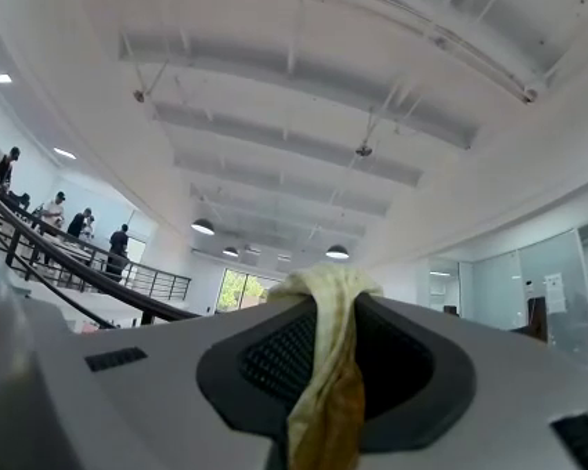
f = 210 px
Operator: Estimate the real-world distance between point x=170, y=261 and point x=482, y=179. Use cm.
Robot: Looks like 781.8 cm.
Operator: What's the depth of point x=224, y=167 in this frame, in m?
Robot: Estimated at 4.712 m.
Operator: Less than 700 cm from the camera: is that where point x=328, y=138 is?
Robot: yes
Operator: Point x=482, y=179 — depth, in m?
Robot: 2.089 m, roughly.
